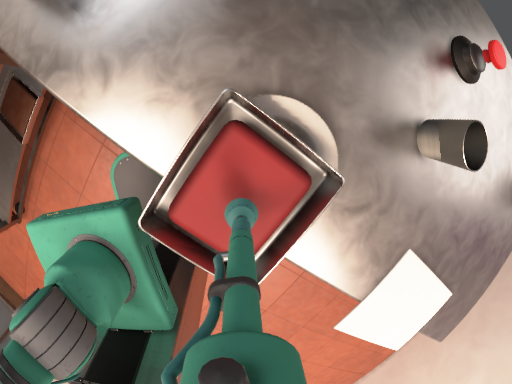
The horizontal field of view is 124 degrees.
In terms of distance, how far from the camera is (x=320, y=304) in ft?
4.73

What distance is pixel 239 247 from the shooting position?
14.8 centimetres

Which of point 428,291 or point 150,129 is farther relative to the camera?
point 428,291

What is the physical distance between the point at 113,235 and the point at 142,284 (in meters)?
0.11

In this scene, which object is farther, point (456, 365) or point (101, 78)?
point (456, 365)

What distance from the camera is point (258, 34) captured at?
256mm

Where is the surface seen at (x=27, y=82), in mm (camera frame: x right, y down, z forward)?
(-1208, -579, 733)

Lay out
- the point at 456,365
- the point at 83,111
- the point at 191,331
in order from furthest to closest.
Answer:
the point at 456,365 → the point at 191,331 → the point at 83,111

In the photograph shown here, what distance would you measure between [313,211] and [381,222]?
0.511 feet

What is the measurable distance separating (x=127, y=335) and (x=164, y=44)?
0.57 m

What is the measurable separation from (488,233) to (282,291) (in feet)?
3.93

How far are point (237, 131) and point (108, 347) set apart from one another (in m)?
0.53

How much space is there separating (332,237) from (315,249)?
0.103 feet

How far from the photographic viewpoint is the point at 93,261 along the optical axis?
1.050 ft

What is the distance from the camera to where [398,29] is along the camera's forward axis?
0.26 metres

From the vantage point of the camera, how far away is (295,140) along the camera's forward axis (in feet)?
0.78

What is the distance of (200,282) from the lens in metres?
0.72

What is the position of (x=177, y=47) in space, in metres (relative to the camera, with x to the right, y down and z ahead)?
(-0.100, -0.185, 0.252)

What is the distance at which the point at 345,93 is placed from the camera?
11.15 inches

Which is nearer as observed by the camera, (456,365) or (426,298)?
(426,298)

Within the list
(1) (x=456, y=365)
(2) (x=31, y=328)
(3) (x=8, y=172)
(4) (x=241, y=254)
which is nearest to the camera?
(4) (x=241, y=254)

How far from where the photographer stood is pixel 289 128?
0.934ft

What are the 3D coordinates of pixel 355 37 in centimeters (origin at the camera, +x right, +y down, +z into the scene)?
(13.9, -21.6, 26.1)
